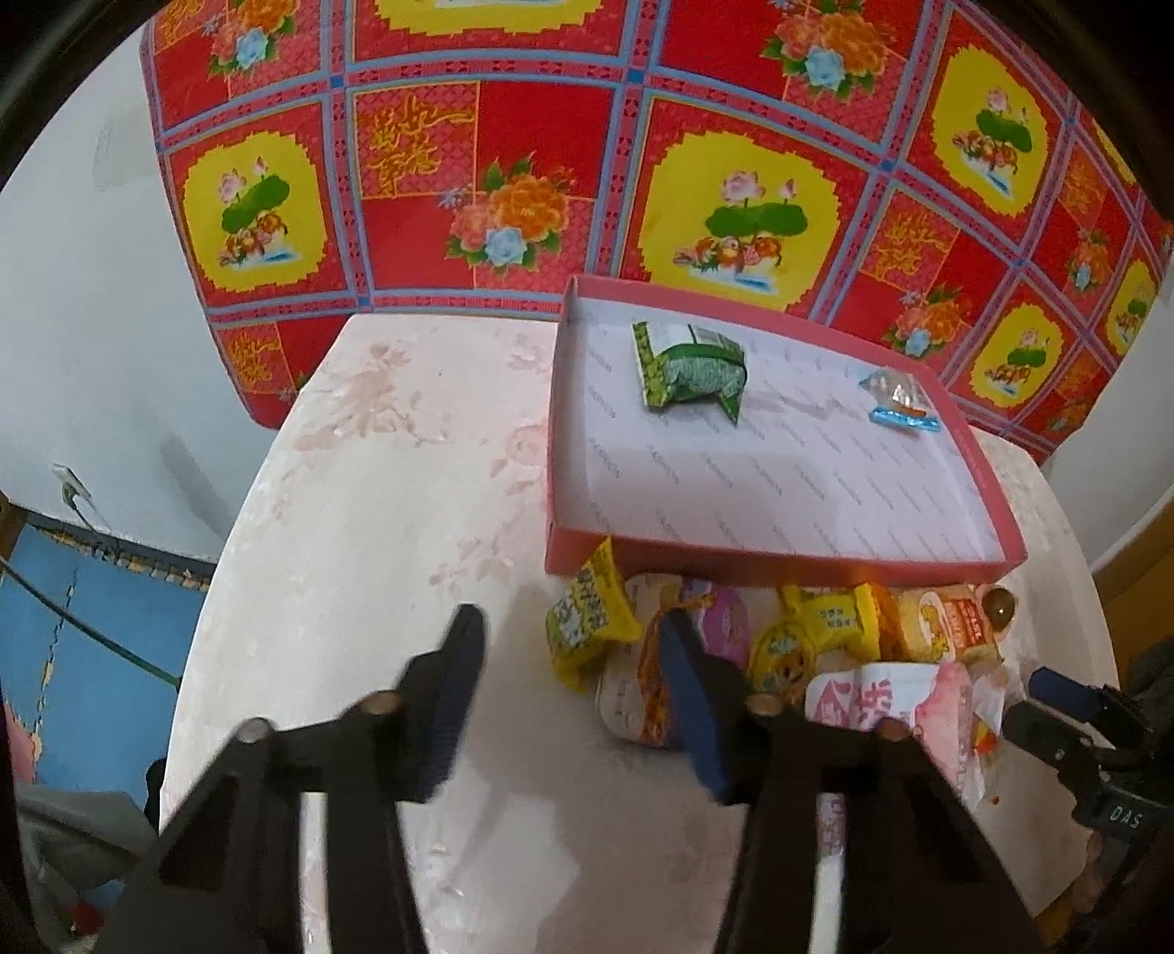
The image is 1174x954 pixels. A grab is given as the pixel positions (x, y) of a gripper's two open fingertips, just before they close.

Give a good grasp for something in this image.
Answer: [[608, 348], [757, 409]]

